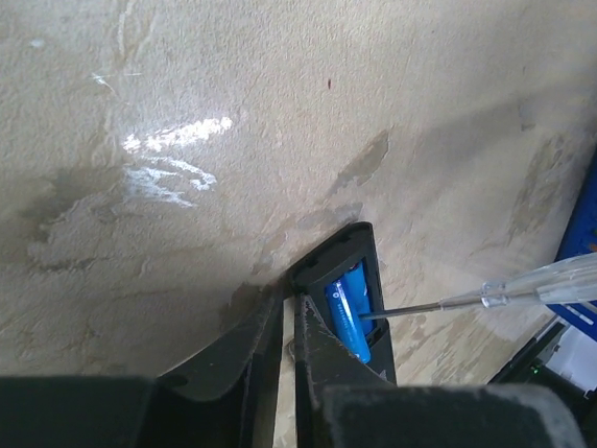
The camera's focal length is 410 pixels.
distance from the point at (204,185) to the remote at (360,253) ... 6.9cm
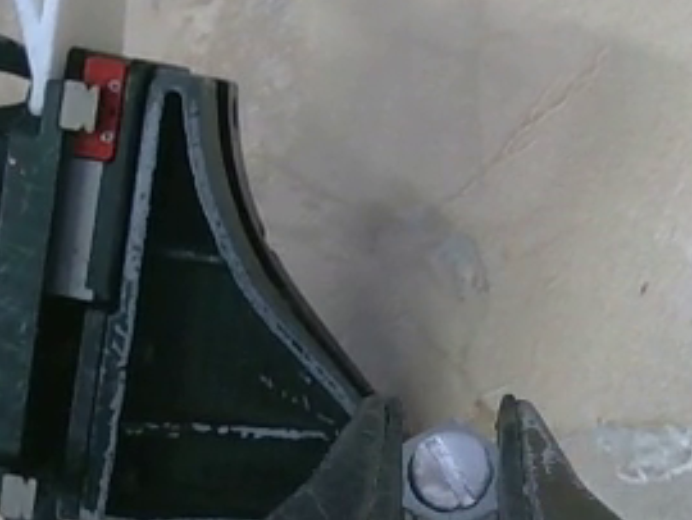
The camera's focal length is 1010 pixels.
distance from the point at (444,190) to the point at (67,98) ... 11.5cm
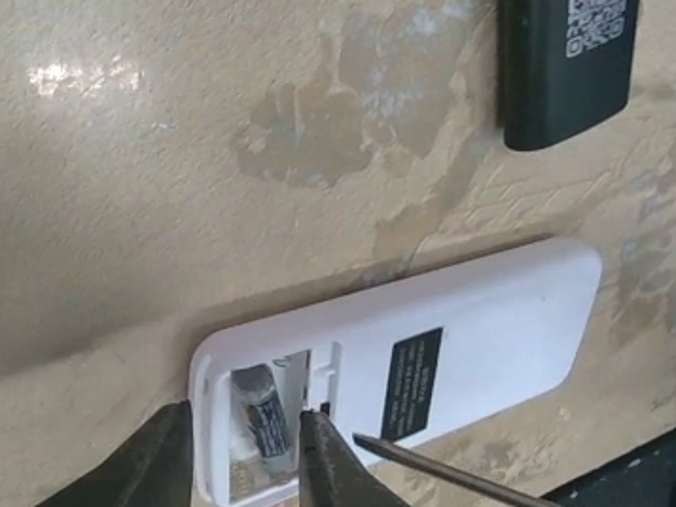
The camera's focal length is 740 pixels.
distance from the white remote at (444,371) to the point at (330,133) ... 7.7cm
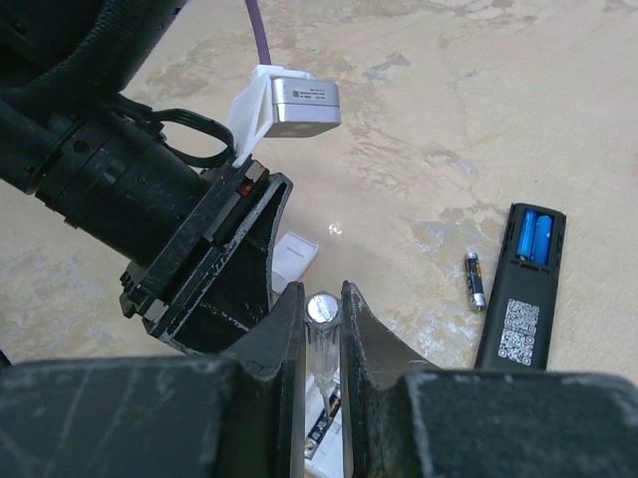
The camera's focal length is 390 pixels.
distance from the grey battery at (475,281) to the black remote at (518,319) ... 3.8cm
